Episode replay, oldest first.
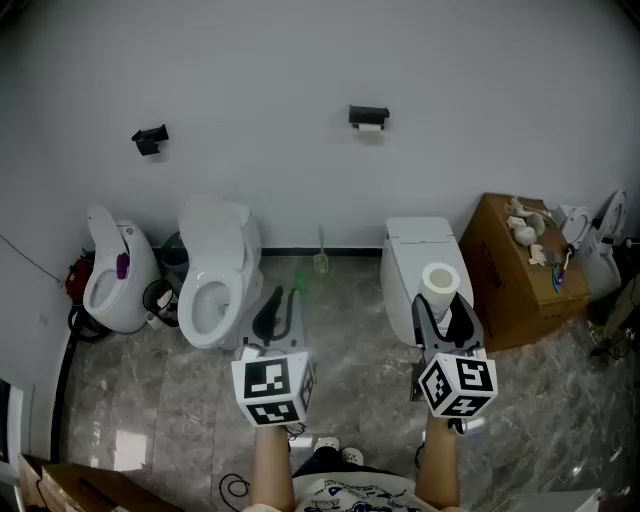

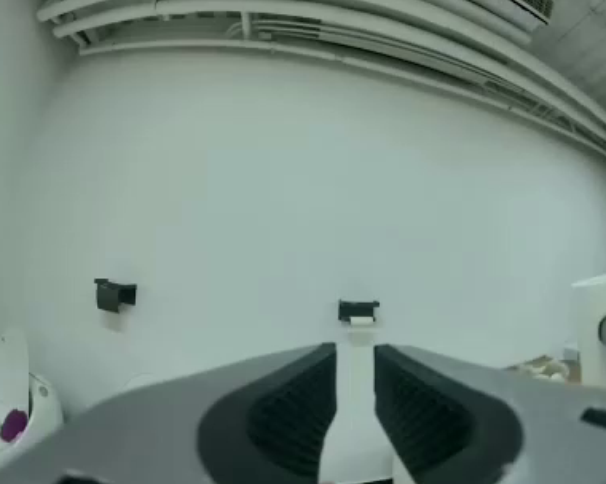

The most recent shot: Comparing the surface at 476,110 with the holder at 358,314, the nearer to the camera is the holder at 358,314.
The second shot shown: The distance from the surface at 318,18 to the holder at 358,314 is 153.2 centimetres.
